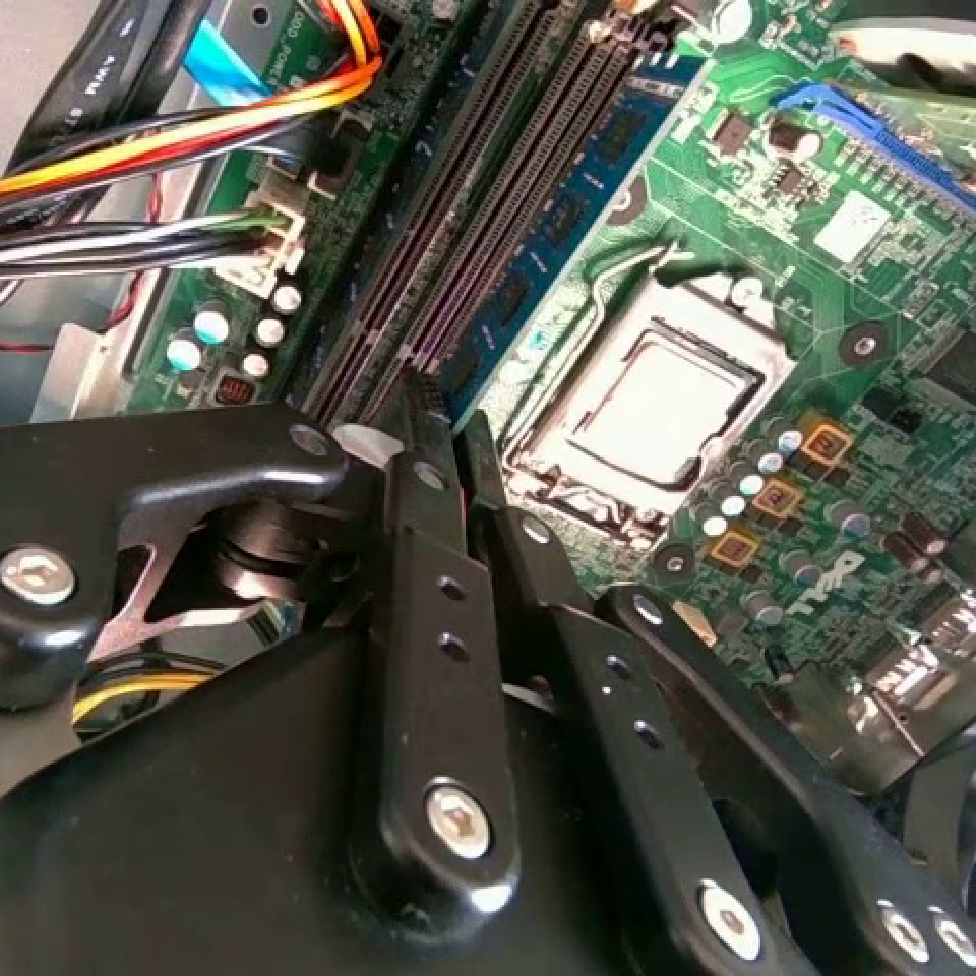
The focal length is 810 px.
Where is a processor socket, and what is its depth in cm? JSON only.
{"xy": [680, 375], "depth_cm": 19.3}
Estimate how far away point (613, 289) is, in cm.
18.7
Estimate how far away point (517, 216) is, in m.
0.174
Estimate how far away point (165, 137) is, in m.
0.123
